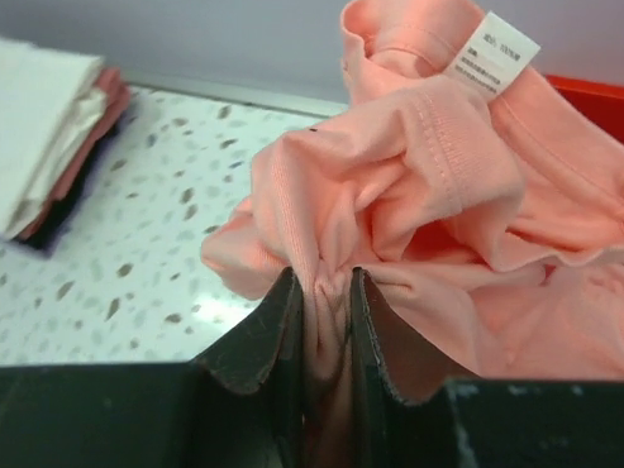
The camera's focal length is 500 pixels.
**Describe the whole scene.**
A dark gripper holds a bunched-up piece of pink fabric with a white tag over a pale, speckled surface. On the left is a stack of folded cloth with white, pinkish and dark layers. A red object is partly visible behind the fabric on the right.

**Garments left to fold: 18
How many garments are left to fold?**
There are 18 garments left to fold.

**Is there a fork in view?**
No, there is no fork in view.

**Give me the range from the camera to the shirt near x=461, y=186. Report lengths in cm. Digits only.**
14.3

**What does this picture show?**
It shows a dark gripper pinching a crumpled pink cloth above a speckled surface, with folded fabric stacked to the left.

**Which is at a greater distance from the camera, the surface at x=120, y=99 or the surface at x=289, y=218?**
surface at x=120, y=99

